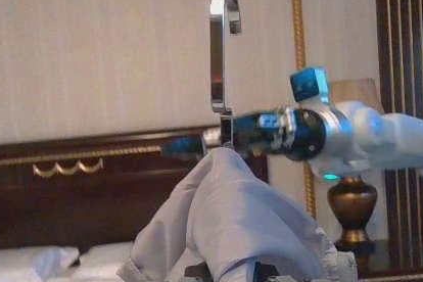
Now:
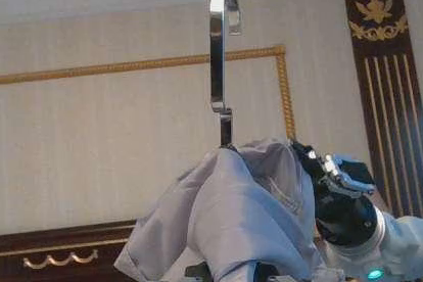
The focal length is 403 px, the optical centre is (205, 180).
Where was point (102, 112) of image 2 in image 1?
[105, 19]
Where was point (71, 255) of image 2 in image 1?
[77, 164]
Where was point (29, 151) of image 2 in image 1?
[32, 59]
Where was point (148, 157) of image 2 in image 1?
[153, 68]
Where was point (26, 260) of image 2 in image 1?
[34, 167]
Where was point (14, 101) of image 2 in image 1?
[14, 5]
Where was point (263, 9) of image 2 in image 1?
out of view
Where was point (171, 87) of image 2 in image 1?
out of view
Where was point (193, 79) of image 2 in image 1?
out of view
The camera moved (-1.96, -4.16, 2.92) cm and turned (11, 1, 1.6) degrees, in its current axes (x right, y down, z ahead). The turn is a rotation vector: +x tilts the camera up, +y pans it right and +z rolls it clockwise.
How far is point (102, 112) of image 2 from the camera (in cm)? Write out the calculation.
Match in image 1: (105, 19)
Lens distortion: small
With the camera's turn undone = (105, 19) rotated by (-11, -1, -1.6) degrees = (100, 106)
Shift in y = 106 - 112 = -6 px, too small to triangulate
Estimated depth ≈ 202.8 cm
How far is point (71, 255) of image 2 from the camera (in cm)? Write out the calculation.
Match in image 1: (77, 164)
Lens distortion: small
With the camera's turn undone = (77, 164) rotated by (-11, -1, -1.6) degrees = (68, 246)
Shift in y = 246 - 255 = -9 px, too small to triangulate
Estimated depth ≈ 188.9 cm
